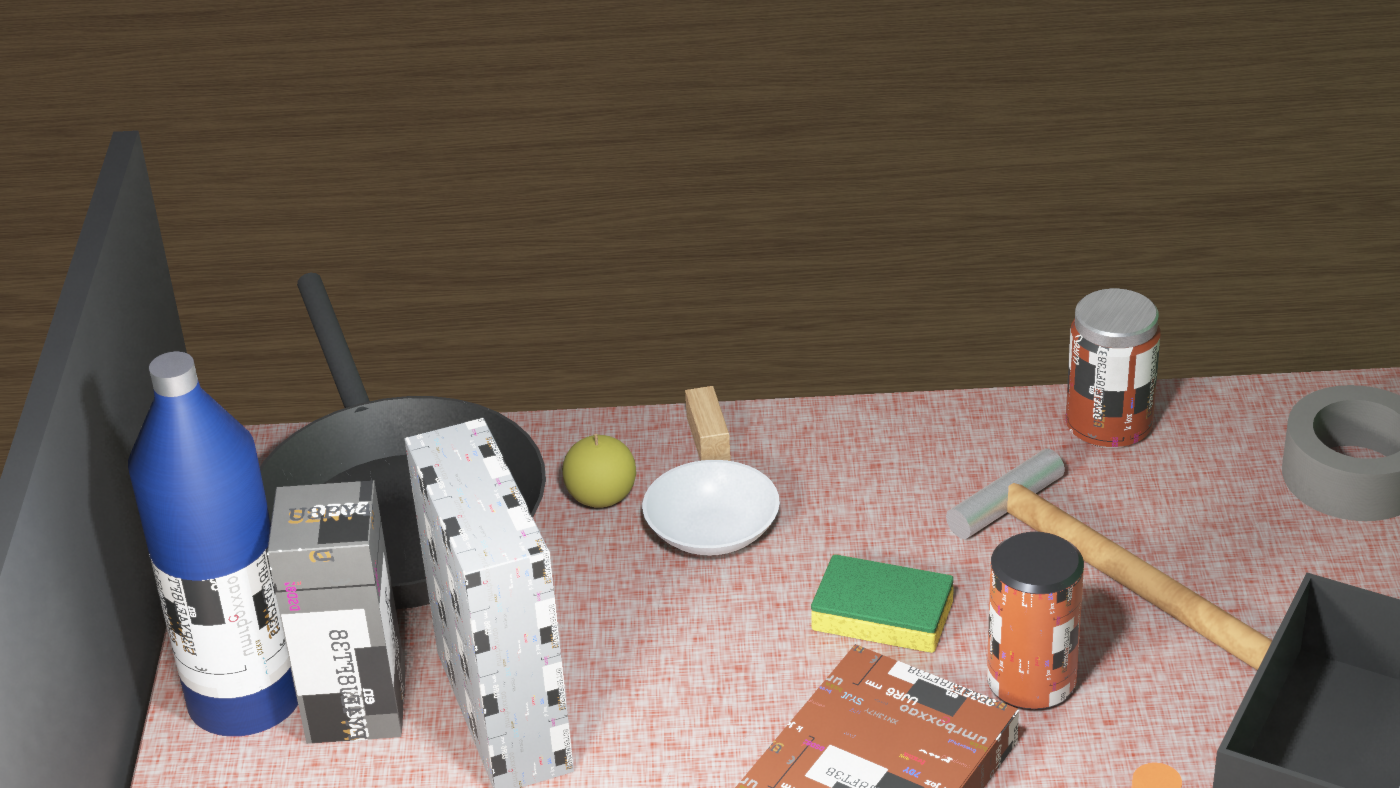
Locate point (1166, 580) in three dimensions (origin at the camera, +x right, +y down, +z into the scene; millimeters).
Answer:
(355, 142, 1844)

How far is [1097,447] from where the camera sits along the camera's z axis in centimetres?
201.4

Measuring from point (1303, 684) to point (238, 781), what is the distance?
781 mm

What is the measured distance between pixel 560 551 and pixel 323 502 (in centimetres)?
28.3

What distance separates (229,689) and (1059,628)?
602 millimetres

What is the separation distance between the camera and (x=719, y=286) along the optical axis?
357.3 centimetres

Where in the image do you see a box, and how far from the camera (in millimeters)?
(491, 603), 1628 millimeters

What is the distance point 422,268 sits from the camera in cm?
364.7

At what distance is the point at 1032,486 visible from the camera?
6.402 feet

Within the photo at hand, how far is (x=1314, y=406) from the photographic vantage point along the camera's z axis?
1.967 m

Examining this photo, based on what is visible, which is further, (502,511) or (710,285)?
(710,285)

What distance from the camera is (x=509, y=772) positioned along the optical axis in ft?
5.661

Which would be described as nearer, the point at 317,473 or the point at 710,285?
the point at 317,473

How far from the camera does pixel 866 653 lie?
5.855ft

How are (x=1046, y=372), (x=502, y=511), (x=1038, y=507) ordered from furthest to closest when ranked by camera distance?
(x=1046, y=372) → (x=1038, y=507) → (x=502, y=511)

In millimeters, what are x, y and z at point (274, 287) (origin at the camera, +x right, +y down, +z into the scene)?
(-636, -159, 3625)

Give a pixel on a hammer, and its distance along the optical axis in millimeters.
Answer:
[1101,553], 1876 millimeters

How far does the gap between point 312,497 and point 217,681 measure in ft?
0.531

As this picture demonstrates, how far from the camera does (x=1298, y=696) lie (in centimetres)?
177.1
